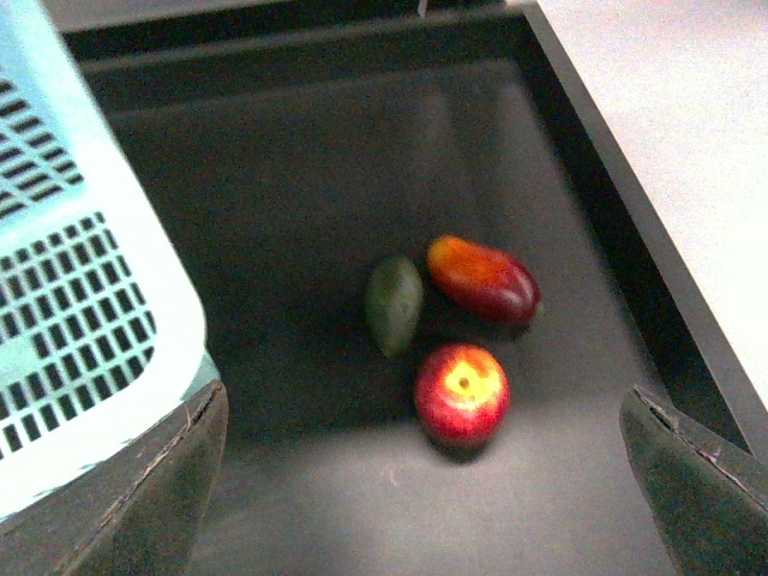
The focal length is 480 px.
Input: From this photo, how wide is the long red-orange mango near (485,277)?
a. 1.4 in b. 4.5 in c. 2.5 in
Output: c. 2.5 in
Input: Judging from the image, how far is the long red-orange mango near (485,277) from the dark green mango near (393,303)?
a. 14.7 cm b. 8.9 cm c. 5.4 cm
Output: b. 8.9 cm
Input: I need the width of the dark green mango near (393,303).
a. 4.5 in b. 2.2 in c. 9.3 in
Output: b. 2.2 in
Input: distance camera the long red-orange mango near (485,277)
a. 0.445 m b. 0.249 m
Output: a. 0.445 m
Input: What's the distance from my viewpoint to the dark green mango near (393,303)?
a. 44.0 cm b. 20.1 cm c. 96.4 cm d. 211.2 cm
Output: a. 44.0 cm
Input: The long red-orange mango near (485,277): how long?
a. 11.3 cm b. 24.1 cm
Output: a. 11.3 cm
